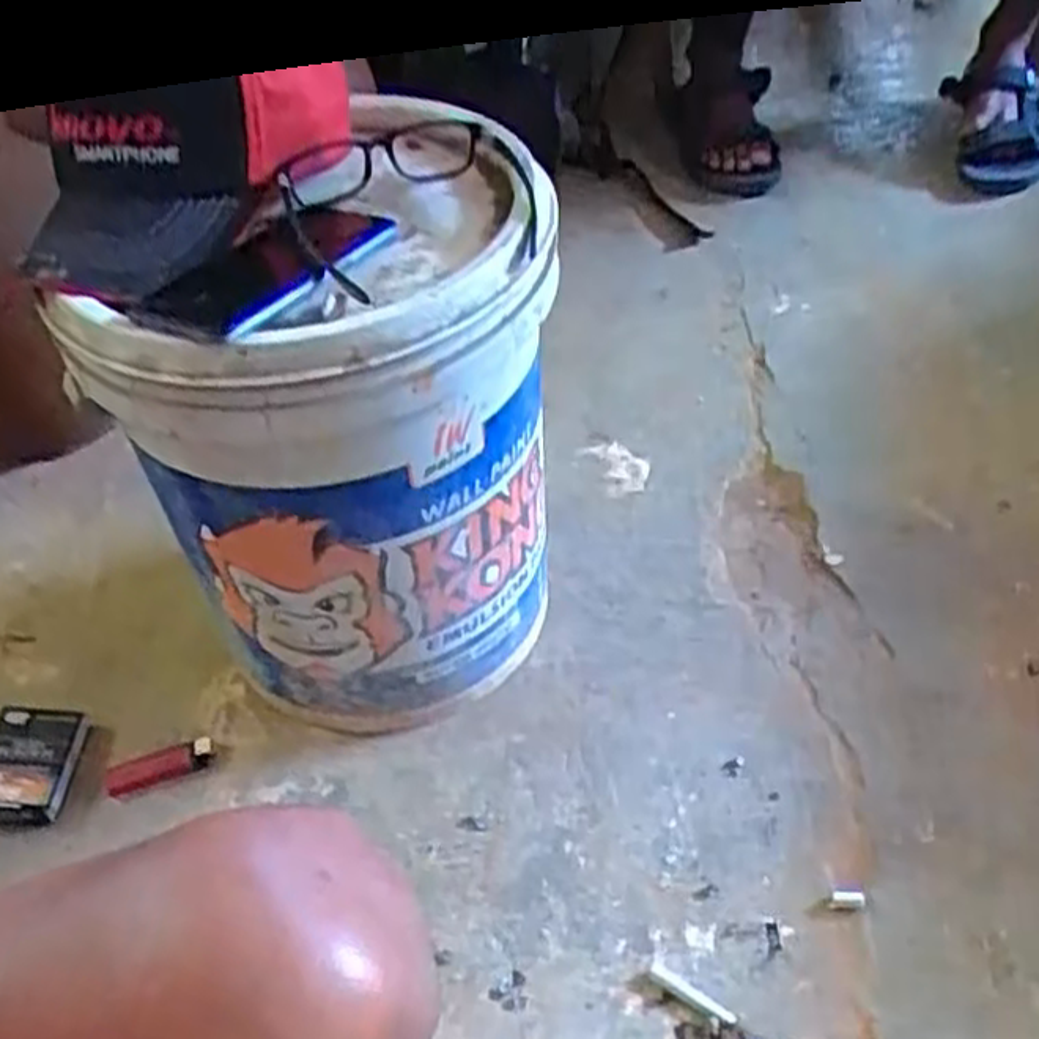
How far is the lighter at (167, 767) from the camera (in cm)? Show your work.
Edge pixels: (105, 784), (214, 750)
True span ≈ 8.7 cm
Span in the image = √((214 − 105)² + (784 − 750)²) = 114 px
Focal length ≈ 1110 px
Distance = focal length × true span / span in the image = 1110 × 8.7 / 114 = 84.7 cm
